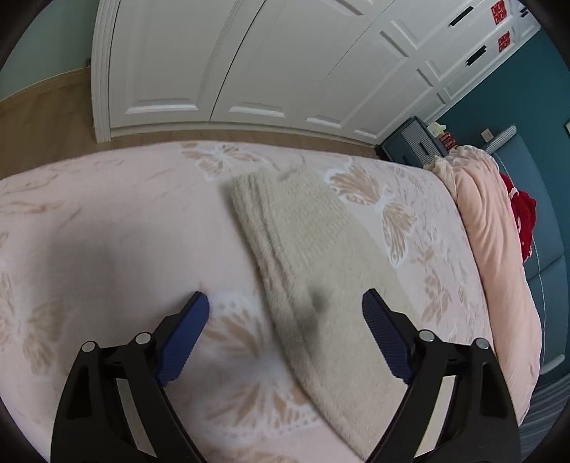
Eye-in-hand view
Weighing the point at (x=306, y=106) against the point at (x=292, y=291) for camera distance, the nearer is the point at (x=292, y=291).
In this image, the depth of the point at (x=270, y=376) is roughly 0.106 m.
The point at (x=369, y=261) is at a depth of 0.188 m.
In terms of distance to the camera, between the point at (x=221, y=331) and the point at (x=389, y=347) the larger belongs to the point at (x=221, y=331).
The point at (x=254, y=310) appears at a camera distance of 0.119 m.
